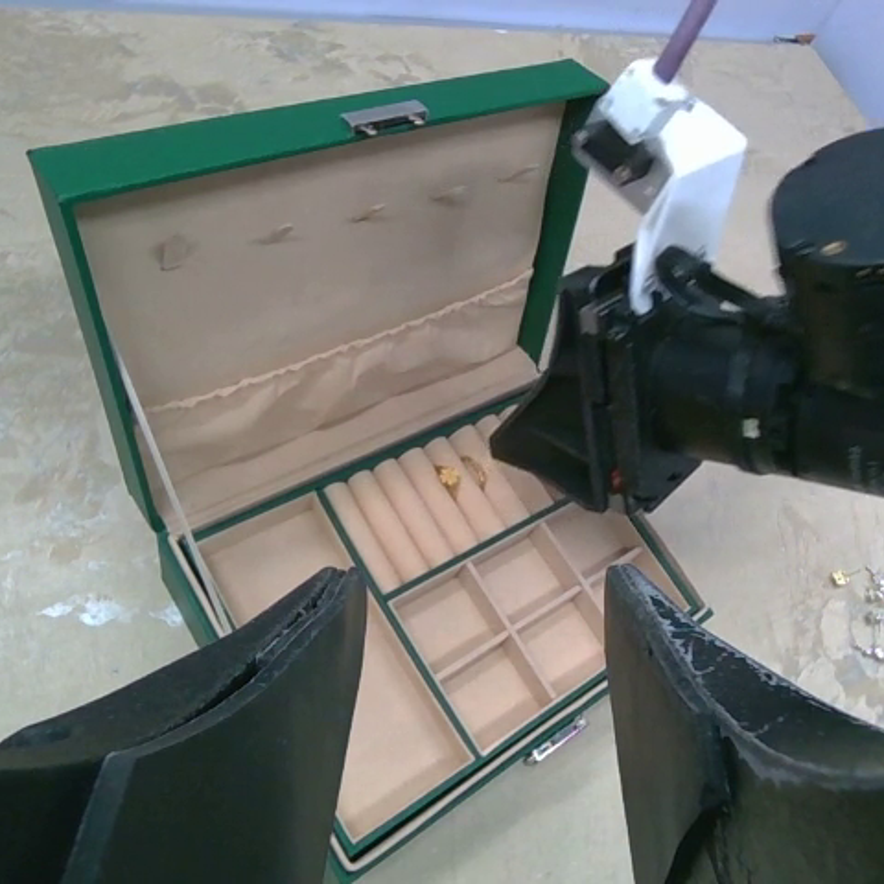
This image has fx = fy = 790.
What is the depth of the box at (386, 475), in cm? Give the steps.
Real span ~ 28.6 cm
Edge pixels: (314, 103), (450, 807)
Span in pixels = sqrt((450 - 314)**2 + (807 - 103)**2) = 717 px
Distance from the camera = focal length * real span / span in pixels = 790 * 28.6 / 717 = 31.5 cm
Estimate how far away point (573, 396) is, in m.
0.33
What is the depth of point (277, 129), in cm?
27.2
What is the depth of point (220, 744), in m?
0.07
